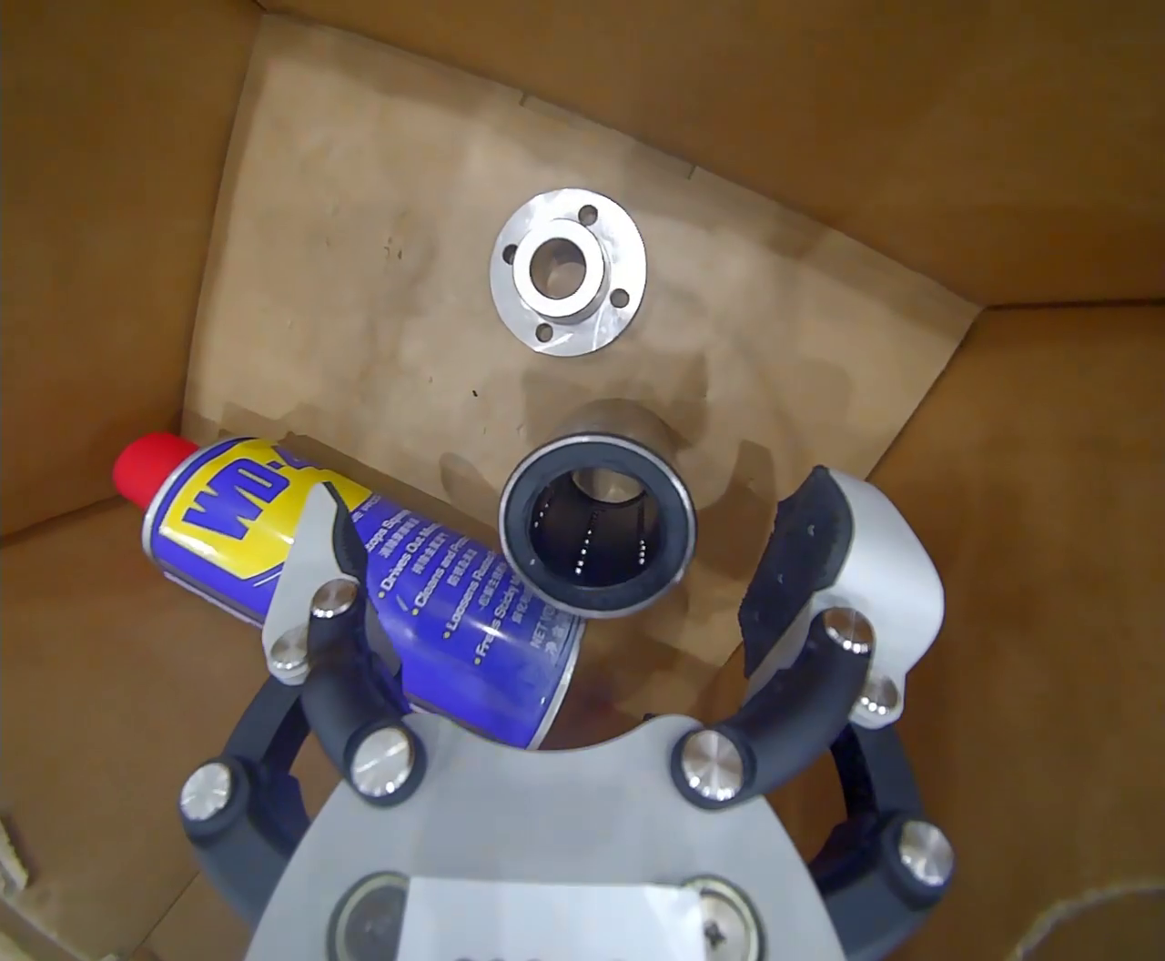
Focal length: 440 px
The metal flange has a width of 0.054 m.
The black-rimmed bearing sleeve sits 0.143 m from the camera.
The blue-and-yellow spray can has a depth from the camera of 0.142 m.
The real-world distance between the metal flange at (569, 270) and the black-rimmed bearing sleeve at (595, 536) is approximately 0.093 m.
